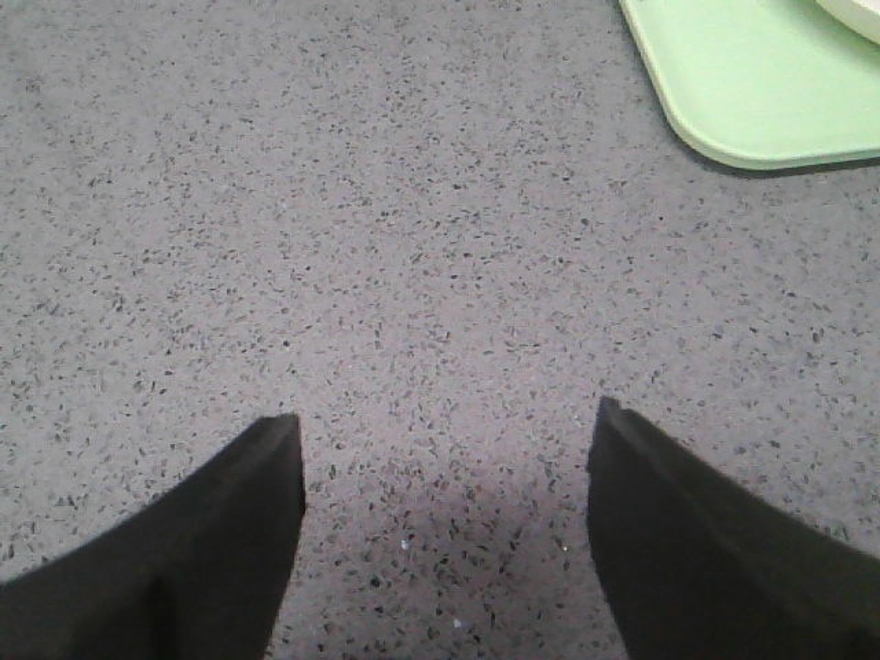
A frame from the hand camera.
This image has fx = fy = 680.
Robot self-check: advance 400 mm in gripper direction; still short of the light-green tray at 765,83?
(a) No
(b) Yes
a
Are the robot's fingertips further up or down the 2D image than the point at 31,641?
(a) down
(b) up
b
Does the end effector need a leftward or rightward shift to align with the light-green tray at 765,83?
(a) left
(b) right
b
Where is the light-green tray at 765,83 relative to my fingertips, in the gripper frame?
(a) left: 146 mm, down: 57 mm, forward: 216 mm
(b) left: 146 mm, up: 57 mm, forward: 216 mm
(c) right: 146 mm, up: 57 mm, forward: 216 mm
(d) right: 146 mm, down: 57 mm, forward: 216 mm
c
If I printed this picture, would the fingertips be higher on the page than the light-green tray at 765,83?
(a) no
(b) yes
a
